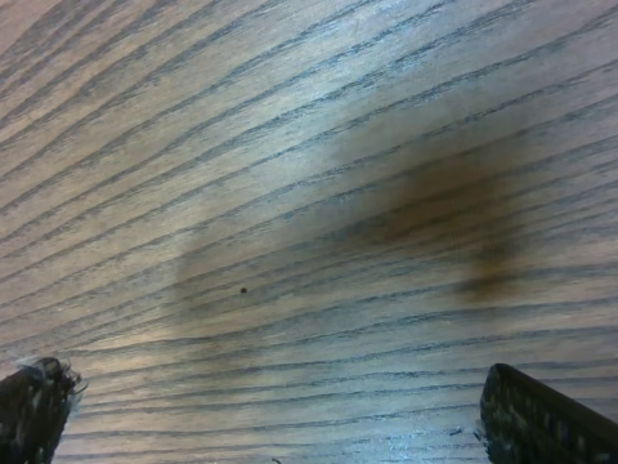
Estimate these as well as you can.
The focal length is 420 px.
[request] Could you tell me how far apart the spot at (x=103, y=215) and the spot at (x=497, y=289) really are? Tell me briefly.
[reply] Between the spot at (x=103, y=215) and the spot at (x=497, y=289), the distance is 129 mm.
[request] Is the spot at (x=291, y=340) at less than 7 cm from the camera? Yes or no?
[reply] No.
